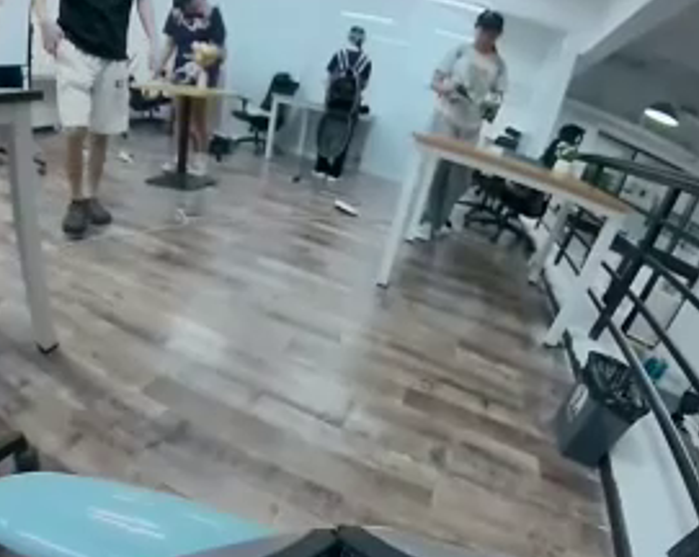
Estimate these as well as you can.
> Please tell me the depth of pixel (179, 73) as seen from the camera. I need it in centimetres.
289.8
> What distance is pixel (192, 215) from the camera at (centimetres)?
228.5
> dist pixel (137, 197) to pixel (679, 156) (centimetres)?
769.9
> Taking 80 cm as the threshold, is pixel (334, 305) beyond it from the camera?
yes
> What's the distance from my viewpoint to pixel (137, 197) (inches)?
94.6
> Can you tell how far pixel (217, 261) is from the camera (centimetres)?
179.5
